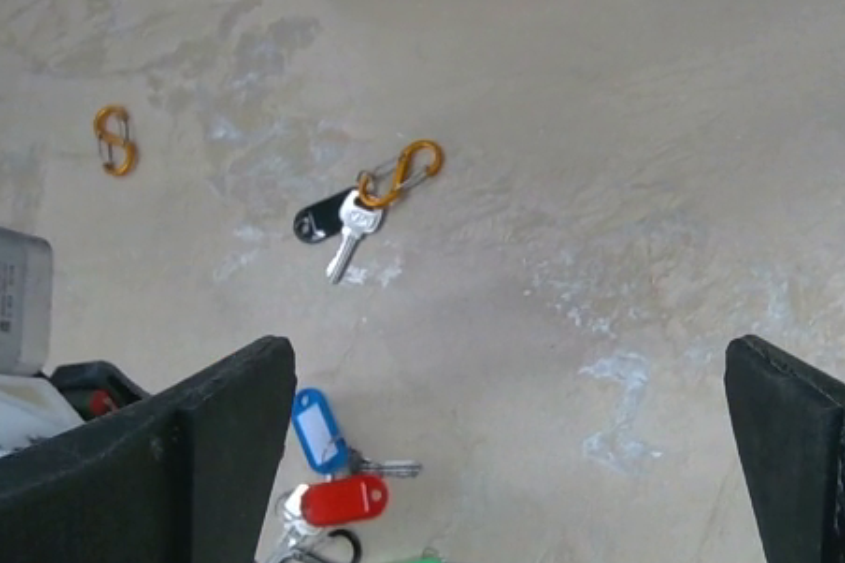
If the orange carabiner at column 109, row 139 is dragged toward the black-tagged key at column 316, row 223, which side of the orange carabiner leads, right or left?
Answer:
Right
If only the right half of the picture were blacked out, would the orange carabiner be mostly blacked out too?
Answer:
No
